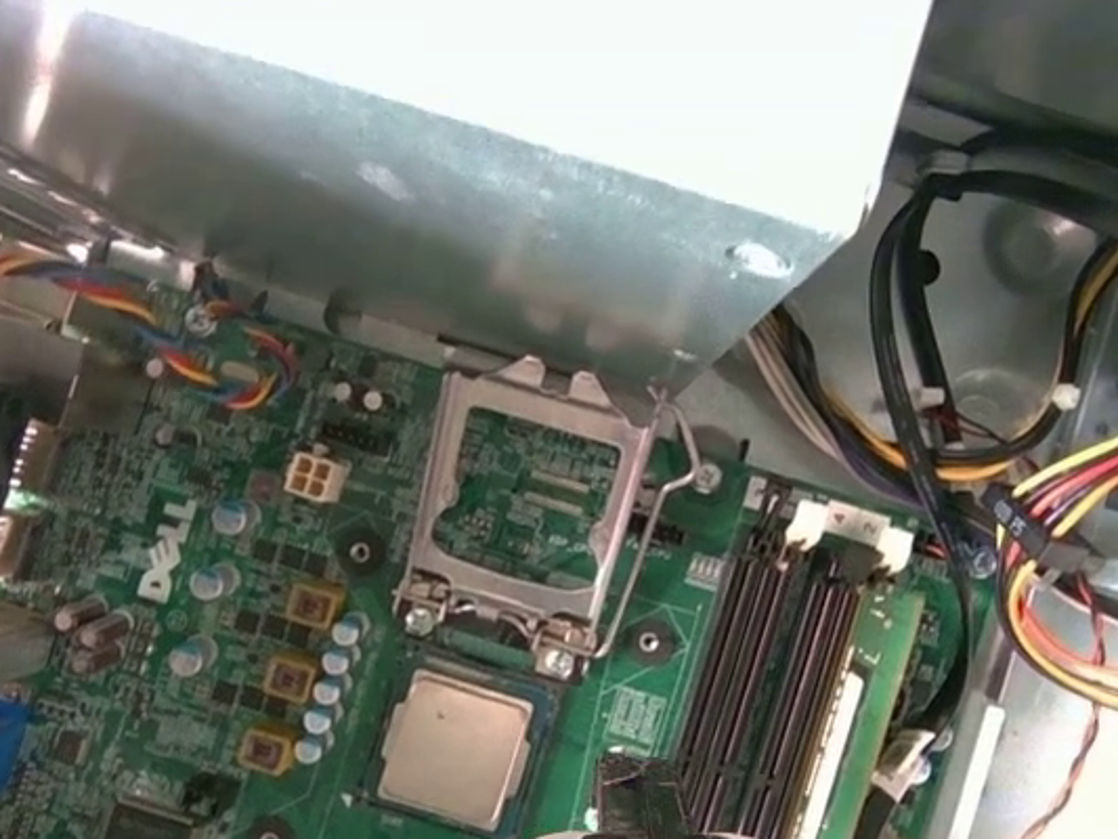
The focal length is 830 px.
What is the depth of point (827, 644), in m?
0.203
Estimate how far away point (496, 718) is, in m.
0.201
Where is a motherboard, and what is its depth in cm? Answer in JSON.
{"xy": [196, 647], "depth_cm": 20.2}
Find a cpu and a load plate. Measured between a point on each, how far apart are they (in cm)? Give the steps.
Cpu: at (462, 745), depth ≈ 20.1 cm
Load plate: at (531, 502), depth ≈ 21.0 cm
Offset in the image plane ≈ 6.1 cm
Depth offset = 21.0 − 20.1 = 0.9 cm
Straight-line distance = √(offset in the image plane² + depth offset²) = √(6.1² + 0.9²) = 6.2 cm
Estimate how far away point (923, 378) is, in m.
0.220
